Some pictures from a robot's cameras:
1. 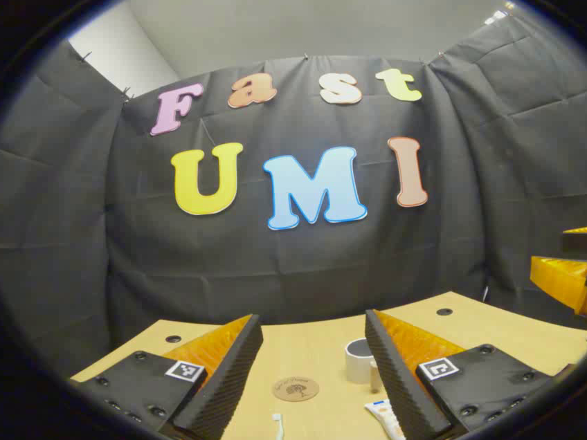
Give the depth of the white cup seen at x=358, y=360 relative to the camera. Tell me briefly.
Looks like 33.7 centimetres.
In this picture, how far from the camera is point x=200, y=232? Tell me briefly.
Roughly 90.3 centimetres from the viewpoint.
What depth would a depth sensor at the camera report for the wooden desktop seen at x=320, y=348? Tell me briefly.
53.4 centimetres or so.
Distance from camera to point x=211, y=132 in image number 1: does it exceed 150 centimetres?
no
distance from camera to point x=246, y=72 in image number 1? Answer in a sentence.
I'd estimate 96.4 centimetres.
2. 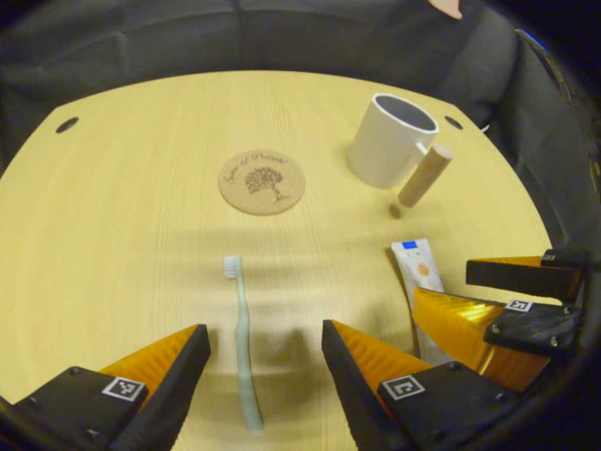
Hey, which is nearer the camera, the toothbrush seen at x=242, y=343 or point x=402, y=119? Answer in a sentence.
That would be the toothbrush seen at x=242, y=343.
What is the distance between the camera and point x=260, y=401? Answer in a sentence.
It's about 14.7 centimetres away.
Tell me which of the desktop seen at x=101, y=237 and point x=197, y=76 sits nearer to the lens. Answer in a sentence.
The desktop seen at x=101, y=237 is the nearer one.
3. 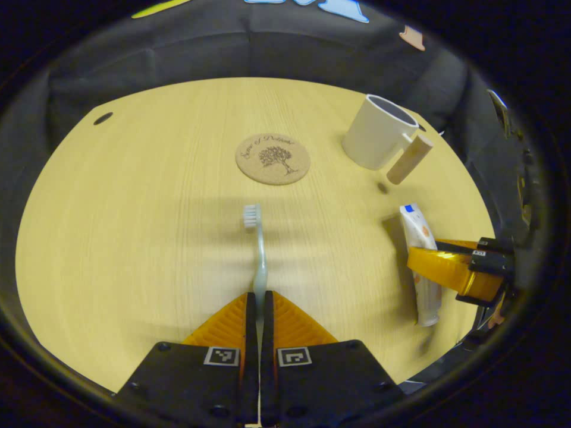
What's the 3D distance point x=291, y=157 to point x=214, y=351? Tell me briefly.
About 24.2 centimetres, straight-line.
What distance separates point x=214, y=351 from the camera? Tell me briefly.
Around 6.0 centimetres.
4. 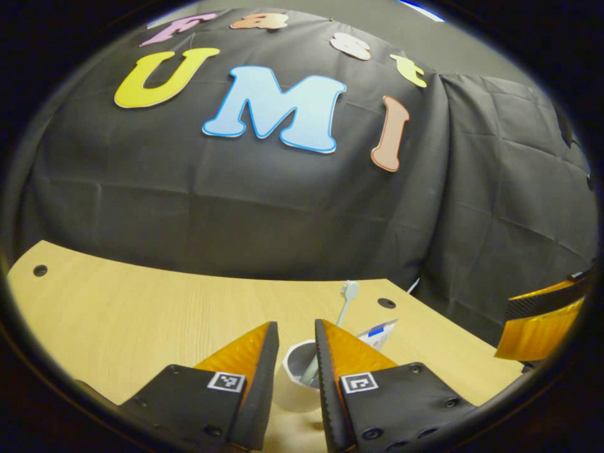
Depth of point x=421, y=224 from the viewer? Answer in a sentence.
That's 82.3 centimetres.
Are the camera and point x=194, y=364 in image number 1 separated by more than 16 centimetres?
no
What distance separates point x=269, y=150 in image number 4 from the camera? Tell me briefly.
Maybe 55.0 centimetres.
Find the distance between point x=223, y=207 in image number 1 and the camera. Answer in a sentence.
It's about 91.7 centimetres away.
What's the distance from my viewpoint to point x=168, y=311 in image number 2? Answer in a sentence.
That's 17.3 centimetres.
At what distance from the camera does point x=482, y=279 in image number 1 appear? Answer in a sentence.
I'd estimate 82.0 centimetres.
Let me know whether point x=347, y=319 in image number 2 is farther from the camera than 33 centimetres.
no
